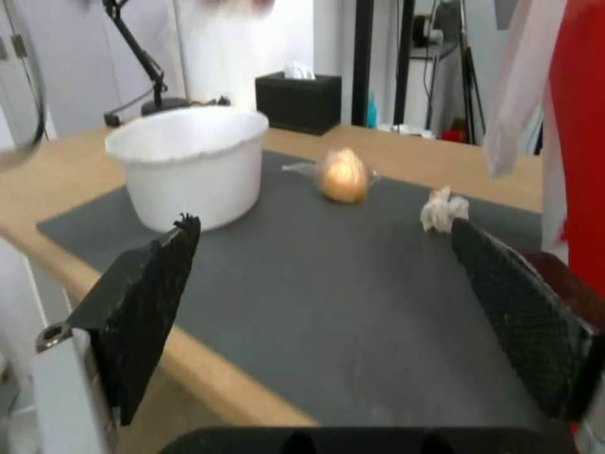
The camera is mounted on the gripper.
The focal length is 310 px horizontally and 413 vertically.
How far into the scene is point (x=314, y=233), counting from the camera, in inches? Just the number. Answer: 16.5
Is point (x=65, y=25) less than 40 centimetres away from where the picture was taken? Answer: no
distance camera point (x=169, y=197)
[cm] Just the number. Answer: 39.0
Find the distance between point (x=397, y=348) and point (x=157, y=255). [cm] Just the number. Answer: 23.7
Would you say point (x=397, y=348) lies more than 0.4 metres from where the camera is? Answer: no
